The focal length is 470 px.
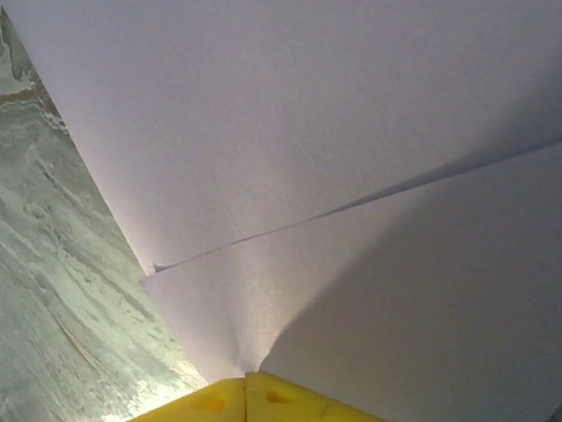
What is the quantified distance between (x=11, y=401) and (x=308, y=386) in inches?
8.12

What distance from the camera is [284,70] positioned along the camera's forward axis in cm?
6.7

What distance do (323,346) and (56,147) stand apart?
8.4 cm

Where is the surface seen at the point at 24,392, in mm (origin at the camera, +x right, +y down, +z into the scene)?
(-115, 81, 201)

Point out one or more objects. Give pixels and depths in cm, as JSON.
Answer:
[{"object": "paper", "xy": [313, 86], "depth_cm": 6.5}]

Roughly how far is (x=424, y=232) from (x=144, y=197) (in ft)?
0.192

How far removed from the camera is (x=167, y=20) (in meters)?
0.078

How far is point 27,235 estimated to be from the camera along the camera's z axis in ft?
0.476

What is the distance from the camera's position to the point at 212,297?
0.092m

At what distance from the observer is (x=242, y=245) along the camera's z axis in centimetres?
8.3

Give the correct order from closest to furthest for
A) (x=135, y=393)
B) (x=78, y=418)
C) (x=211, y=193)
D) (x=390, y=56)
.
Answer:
(x=390, y=56), (x=211, y=193), (x=135, y=393), (x=78, y=418)

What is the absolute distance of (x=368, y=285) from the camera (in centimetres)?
6.9

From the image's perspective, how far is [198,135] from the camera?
0.267 feet

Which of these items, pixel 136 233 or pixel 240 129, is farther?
pixel 136 233

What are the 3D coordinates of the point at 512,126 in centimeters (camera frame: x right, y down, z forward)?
(2.4, -0.9, 5.2)

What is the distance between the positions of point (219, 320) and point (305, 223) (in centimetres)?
3.2

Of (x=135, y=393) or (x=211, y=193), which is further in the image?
(x=135, y=393)

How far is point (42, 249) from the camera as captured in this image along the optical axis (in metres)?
0.140
